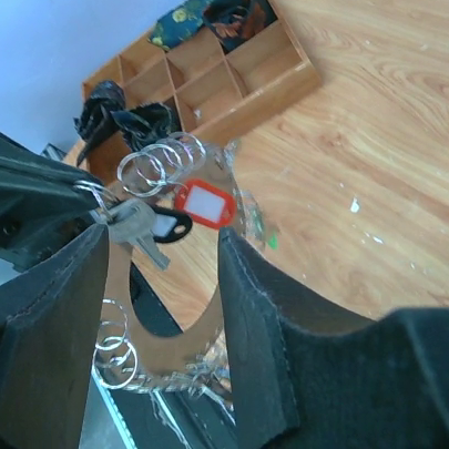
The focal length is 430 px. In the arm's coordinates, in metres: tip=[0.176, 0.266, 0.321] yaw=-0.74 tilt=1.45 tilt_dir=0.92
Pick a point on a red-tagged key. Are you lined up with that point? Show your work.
Red-tagged key: pixel (210, 205)
Where the gripper would land if lowered straight down: (376, 361)
Error right in the picture ≈ -0.014 m
Error up in the picture ≈ 0.042 m
Picture right, in the arm's axes = (cos(yaw), sin(yaw)) = (cos(-0.74), sin(-0.74)) = (0.738, -0.674)
Picture up, in the arm's axes = (-sin(yaw), cos(yaw)) = (0.674, 0.738)
Move = error right × picture right + error up × picture up = -0.014 × (0.738, -0.674) + 0.042 × (0.674, 0.738) = (0.018, 0.040) m
Target = tip + move = (0.176, 0.266) + (0.018, 0.040) = (0.194, 0.306) m
Length of the move = √(0.018² + 0.040²) = 0.044 m
Lined up (within 0.02 m)? 0.044 ≥ 0.02, so no
